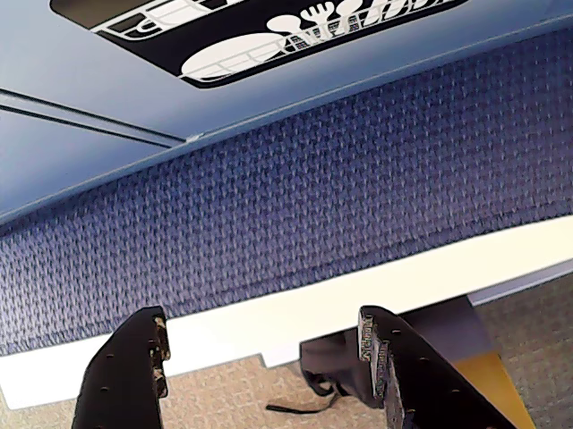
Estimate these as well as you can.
> The point at [422, 142] — depth?
around 23.7 centimetres
> Camera-to-point at [458, 96] range?
around 23.2 centimetres
> How far is the point at [321, 206] from where the picture was taken?
around 24.5 centimetres
> Give me the range from the camera to the point at [63, 230].
around 26.3 centimetres
> how far away is the point at [109, 242] from the camera in this shot
around 26.0 centimetres
> What's the distance from my viewpoint to the point at [288, 131]?
around 24.4 centimetres
